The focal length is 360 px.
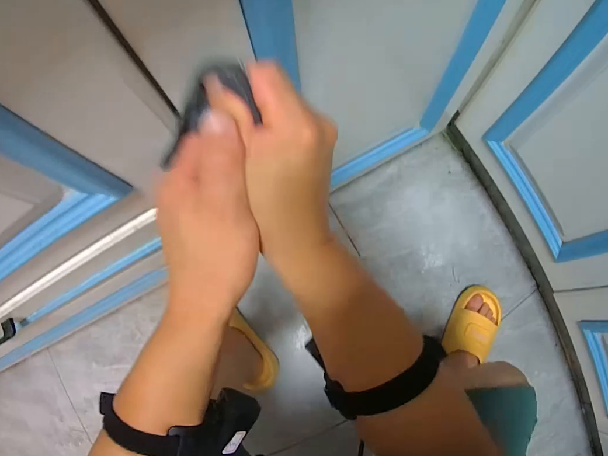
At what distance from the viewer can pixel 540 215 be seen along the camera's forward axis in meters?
0.513

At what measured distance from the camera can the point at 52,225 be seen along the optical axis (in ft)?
0.749

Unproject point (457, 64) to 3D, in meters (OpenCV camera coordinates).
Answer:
(0.192, -0.195, 0.376)

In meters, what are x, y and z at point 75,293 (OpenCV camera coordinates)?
(-0.292, 0.089, 0.389)

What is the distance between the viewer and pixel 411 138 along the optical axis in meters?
0.557

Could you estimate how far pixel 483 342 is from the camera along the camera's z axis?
24.29 inches

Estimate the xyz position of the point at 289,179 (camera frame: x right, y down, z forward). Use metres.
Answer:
(-0.008, -0.026, 0.195)

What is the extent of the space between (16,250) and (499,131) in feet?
2.185

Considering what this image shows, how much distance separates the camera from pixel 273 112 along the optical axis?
186mm

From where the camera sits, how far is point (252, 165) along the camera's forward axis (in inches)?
7.58

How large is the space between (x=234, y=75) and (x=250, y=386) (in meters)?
0.605

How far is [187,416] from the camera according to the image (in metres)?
0.199

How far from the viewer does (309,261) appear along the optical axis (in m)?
0.211

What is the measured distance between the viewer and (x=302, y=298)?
21.7cm
